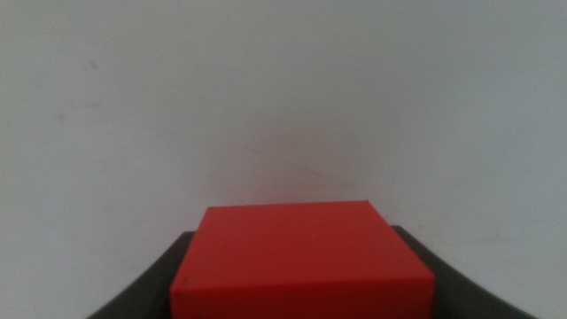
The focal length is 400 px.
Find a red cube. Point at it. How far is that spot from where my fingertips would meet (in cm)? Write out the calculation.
Where the fingertips would meet: pixel (296, 264), depth: about 11.9 cm
Red cube: pixel (314, 260), depth: about 8.9 cm
Ahead = object depth - fingertip depth = 8.9 - 11.9 = -3.0 cm
Right of the fingertips: about 0.3 cm
Down from the fingertips: about -0.9 cm
Total distance = sqrt(ahead^2 + right^2 + down^2) = sqrt((-3.0)^2 + 0.3^2 + (-0.9)^2) = 3.1 cm
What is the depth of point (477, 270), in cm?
16.3
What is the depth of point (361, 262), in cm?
9.0
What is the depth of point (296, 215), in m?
0.117
